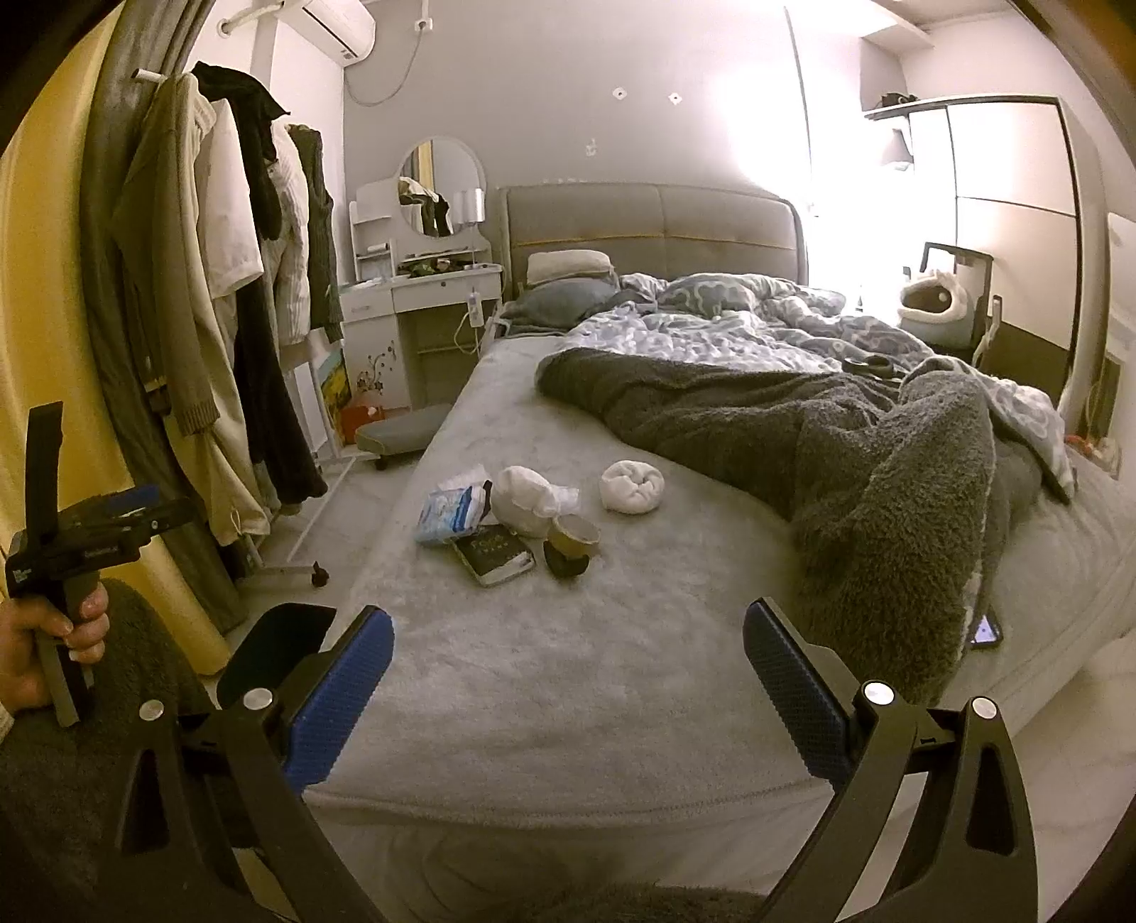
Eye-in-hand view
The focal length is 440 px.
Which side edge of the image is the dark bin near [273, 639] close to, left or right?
left
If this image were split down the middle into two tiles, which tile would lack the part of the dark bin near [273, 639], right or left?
right
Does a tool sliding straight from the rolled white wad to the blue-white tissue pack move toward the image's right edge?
no
